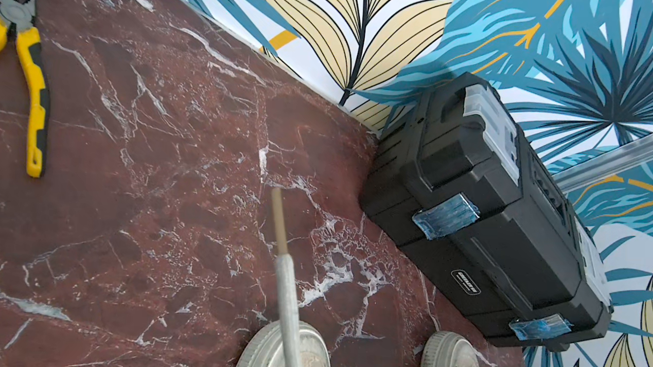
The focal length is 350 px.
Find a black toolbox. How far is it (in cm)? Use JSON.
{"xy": [511, 260], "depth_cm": 47.8}
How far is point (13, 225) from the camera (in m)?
0.25
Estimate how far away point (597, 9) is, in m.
0.48
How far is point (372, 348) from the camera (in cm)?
44.6
